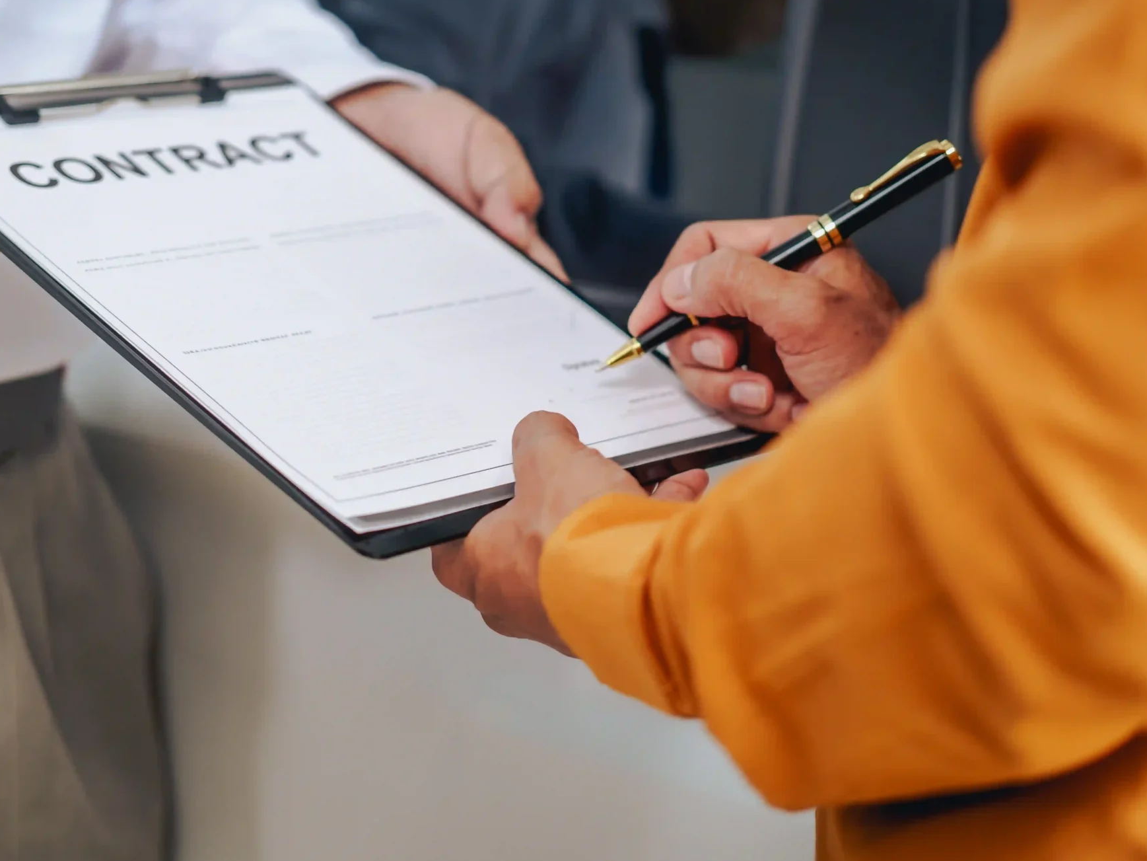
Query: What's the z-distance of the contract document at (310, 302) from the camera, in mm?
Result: 548
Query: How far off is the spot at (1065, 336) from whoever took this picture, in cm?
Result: 32.7
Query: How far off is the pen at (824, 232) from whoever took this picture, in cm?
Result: 55.4
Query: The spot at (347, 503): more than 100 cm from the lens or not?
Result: No.
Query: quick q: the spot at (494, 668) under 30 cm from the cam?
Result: No.
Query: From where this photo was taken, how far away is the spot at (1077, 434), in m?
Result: 0.327
